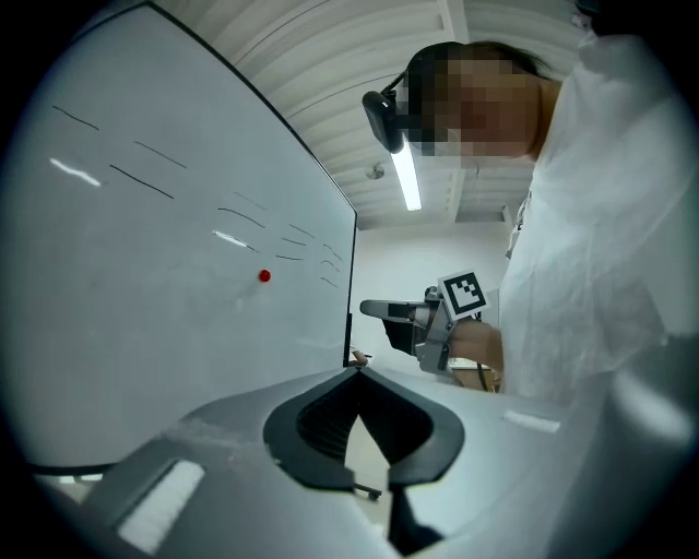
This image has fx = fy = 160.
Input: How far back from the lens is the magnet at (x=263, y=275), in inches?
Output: Approximately 15 in.
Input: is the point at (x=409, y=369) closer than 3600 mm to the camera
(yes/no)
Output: Yes.
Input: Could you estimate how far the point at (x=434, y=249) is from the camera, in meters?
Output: Approximately 2.58 m.
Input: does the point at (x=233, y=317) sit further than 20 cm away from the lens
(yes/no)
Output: Yes.
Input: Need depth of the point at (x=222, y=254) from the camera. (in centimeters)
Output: Approximately 28 cm.
